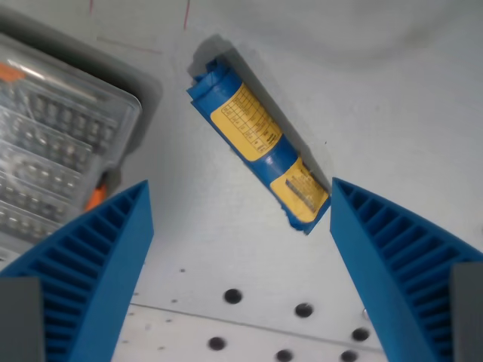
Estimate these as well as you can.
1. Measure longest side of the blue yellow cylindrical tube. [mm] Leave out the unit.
145
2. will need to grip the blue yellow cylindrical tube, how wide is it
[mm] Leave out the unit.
35
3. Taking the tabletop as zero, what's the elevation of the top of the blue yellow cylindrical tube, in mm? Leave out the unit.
29
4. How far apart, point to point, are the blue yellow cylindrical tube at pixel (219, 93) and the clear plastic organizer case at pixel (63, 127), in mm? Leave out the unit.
116
